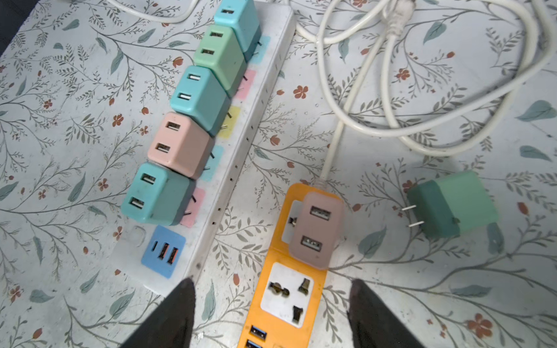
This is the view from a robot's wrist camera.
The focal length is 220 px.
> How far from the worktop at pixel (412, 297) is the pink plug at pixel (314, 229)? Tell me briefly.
Close to 11.9cm.
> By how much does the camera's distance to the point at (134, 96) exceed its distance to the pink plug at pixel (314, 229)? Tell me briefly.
Estimated 14.8cm.
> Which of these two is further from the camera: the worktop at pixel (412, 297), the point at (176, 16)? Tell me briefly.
The point at (176, 16) is further.
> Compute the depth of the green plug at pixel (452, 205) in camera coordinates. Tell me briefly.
Roughly 17.5cm from the viewpoint.
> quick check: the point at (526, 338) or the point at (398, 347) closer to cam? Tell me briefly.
The point at (398, 347) is in front.
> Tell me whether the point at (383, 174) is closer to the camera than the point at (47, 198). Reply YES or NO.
YES
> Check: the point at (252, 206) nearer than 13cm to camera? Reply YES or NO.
NO
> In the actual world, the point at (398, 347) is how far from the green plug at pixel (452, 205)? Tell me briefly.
Around 15.4cm, point to point.
